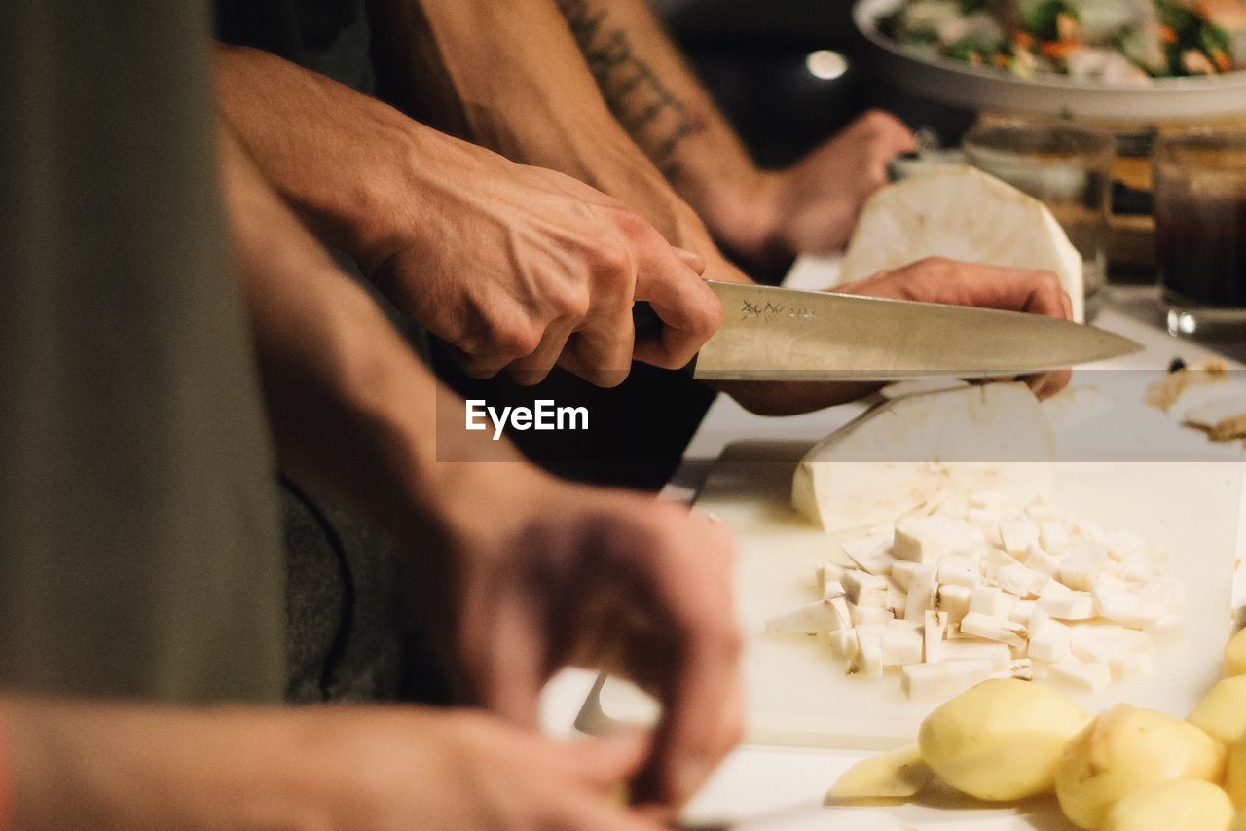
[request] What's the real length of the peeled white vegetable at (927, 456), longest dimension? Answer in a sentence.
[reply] A ruler laid along the peeled white vegetable at (927, 456) would read about 12.8 centimetres.
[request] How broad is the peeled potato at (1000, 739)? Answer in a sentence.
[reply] Measured across, the peeled potato at (1000, 739) comes to 4.5 centimetres.
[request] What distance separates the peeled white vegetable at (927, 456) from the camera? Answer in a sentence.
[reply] The estimated depth of the peeled white vegetable at (927, 456) from the camera is 93.7 centimetres.
